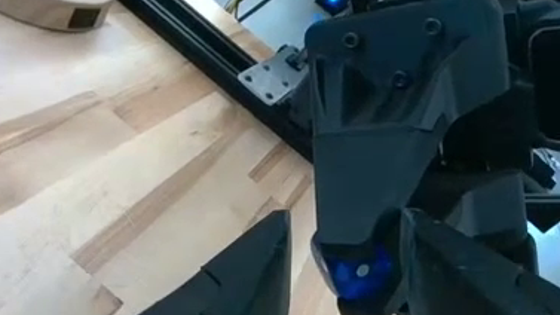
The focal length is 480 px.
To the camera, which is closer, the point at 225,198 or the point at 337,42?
the point at 337,42

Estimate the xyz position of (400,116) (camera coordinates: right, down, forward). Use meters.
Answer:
(0.031, -0.010, 0.120)

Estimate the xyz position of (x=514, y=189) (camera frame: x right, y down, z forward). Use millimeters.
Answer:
(77, 10, 153)

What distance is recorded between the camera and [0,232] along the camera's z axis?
0.280 metres

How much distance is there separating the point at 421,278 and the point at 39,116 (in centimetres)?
33.7

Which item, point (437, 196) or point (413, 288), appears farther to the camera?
point (437, 196)

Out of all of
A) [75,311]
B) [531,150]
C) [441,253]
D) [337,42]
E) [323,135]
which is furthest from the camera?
[75,311]

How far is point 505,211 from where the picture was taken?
15.4 centimetres

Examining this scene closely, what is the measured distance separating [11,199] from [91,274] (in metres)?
0.066

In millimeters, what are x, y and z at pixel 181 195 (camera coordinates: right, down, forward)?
(-76, 29, 384)

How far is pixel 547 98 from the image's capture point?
0.157m

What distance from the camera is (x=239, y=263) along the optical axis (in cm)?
7.7

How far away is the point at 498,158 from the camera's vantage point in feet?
0.555

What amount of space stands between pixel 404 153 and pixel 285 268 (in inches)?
1.63

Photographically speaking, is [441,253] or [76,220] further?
[76,220]

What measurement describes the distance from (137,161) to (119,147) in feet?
0.056

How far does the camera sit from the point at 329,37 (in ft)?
0.480

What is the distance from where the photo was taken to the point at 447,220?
138 millimetres

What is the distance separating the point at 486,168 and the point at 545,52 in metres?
0.044

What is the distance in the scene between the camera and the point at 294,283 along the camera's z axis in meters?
0.387

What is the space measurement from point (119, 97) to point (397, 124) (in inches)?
13.83

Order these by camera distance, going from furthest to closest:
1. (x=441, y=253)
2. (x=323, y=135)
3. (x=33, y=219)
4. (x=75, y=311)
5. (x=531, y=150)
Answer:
(x=33, y=219), (x=75, y=311), (x=531, y=150), (x=323, y=135), (x=441, y=253)

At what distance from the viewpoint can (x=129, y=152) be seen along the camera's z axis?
385 mm
